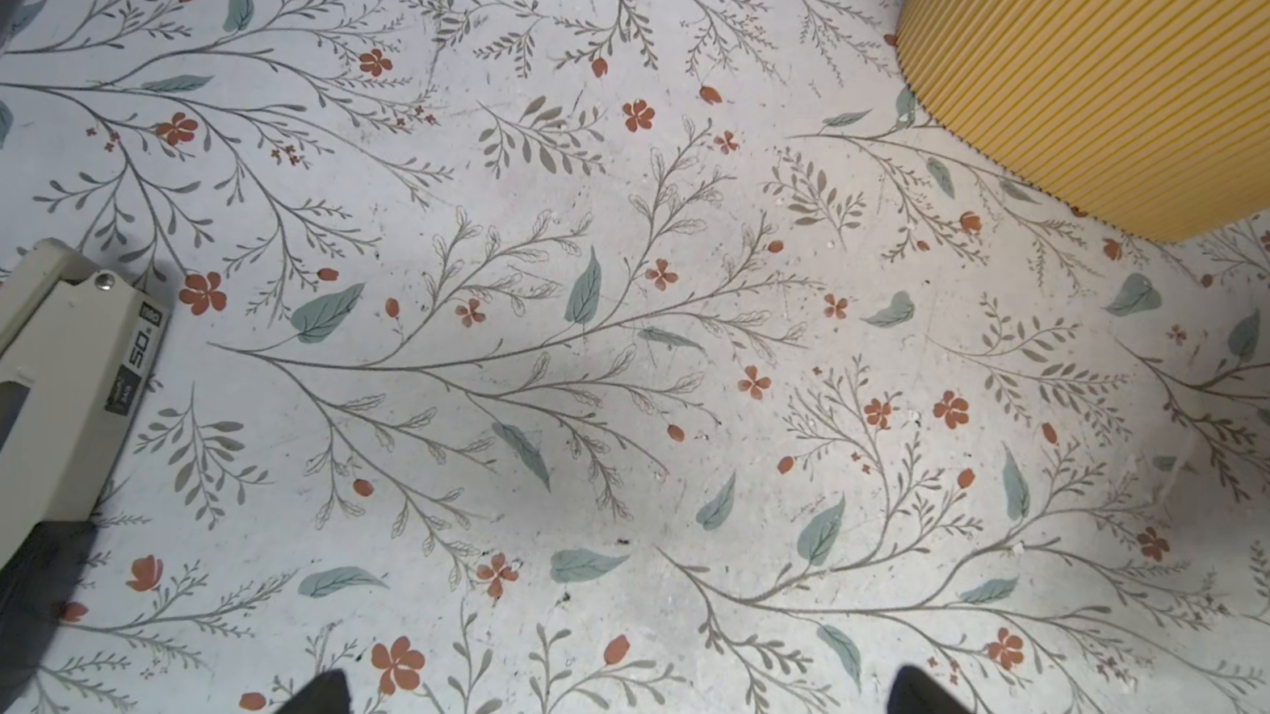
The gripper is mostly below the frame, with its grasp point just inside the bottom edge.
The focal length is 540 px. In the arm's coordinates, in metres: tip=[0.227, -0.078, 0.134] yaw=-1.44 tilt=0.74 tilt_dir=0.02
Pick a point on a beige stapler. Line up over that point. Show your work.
Beige stapler: at (1, 444)
Going straight down, the gripper lands at: (578, 621)
Offset right in the picture ≈ -0.202 m
Offset up in the picture ≈ 0.059 m
Picture right, in the arm's axes = (cos(yaw), sin(yaw)) = (cos(-1.44), sin(-1.44)) = (0.130, -0.991)
Picture up, in the arm's axes = (-sin(yaw), cos(yaw)) = (0.991, 0.130)
Move = offset right * picture right + offset up * picture up = -0.202 * (0.130, -0.991) + 0.059 * (0.991, 0.130) = (0.032, 0.208) m
Goal = tip + move = (0.227, -0.078) + (0.032, 0.208) = (0.259, 0.130) m
Length of the move = sqrt(0.032^2 + 0.208^2) = 0.210 m
Lined up before the move (within 0.02 m)? 0.210 >= 0.02, so no
